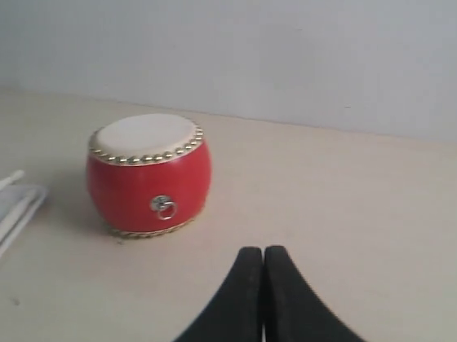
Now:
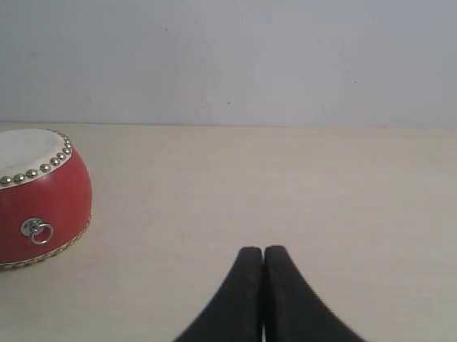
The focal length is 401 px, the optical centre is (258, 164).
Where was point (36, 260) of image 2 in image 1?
[156, 234]
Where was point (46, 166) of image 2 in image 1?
[179, 150]
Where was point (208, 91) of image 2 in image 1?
[327, 95]
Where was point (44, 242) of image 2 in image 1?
[167, 218]
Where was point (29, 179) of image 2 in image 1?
[165, 160]
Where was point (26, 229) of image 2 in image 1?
[155, 204]
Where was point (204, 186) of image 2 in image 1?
[312, 190]
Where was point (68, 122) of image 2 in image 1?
[192, 110]
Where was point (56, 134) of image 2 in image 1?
[190, 122]
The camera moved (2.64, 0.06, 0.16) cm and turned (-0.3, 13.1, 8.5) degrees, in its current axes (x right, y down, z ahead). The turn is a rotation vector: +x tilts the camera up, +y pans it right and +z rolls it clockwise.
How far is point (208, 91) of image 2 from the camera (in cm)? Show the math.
Match in image 1: (327, 95)
Lens distortion: small
Corrected for the turn = (327, 95) rotated by (0.3, -13.1, -8.5) degrees = (224, 91)
Parallax in x = 224 − 208 = 16 px
Pixels from centre = 224 − 258 = -34 px
Depth = (focal length × move right − pixels from centre × move ahead) / parallax = (401 × 2.64 − (-34) × 0.16) / 16 = (1058.64 − (-5.44)) / 16 = 1064.08 / 16 = 66.5 cm
